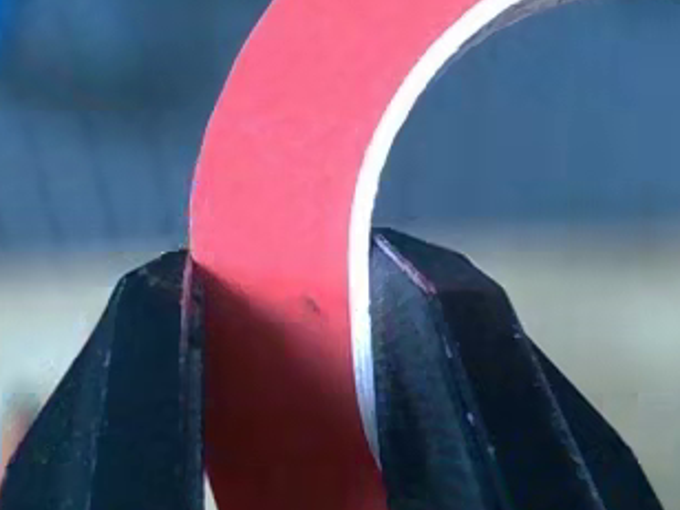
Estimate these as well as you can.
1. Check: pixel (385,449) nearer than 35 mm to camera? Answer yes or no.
no
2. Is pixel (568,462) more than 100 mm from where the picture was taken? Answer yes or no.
no
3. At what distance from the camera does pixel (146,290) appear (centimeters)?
8.4 cm
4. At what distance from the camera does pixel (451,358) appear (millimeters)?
74 mm
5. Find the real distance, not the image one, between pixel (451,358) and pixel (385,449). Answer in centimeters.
1.4 cm
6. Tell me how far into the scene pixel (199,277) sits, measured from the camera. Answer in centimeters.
9.1 cm
